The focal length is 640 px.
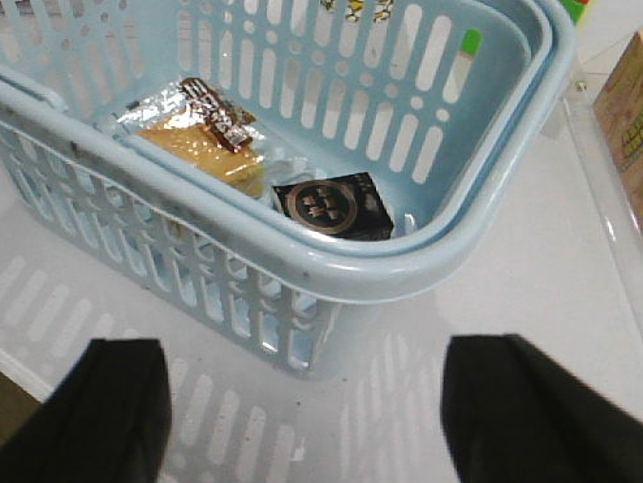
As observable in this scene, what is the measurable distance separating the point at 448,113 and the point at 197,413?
0.791ft

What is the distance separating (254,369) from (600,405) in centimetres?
33.0

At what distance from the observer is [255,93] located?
1.595 feet

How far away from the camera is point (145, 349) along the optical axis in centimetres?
10.5

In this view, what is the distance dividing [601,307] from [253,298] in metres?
0.26

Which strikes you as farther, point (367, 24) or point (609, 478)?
point (367, 24)

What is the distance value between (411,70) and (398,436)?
22.4 cm

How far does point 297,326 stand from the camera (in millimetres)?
324

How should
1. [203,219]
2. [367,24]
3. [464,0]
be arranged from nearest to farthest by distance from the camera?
[203,219] < [464,0] < [367,24]

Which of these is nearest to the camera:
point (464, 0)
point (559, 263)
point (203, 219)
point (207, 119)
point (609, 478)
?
point (609, 478)

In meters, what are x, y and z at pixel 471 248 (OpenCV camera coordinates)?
(0.058, 0.002, 0.253)

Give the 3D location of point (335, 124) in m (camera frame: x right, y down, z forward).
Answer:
(0.010, -0.087, 0.470)

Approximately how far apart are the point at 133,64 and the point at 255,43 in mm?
101

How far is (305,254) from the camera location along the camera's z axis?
0.755 feet

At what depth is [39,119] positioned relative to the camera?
25.5 cm

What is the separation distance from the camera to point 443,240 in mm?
242

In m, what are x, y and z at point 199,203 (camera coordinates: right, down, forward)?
(-0.046, -0.014, 0.240)

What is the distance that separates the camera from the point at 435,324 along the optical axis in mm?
437

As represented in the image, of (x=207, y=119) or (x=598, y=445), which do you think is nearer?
(x=598, y=445)

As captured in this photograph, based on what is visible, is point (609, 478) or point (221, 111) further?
point (221, 111)

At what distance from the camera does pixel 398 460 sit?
385 millimetres

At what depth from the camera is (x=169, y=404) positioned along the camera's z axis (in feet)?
0.38

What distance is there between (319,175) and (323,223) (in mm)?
71
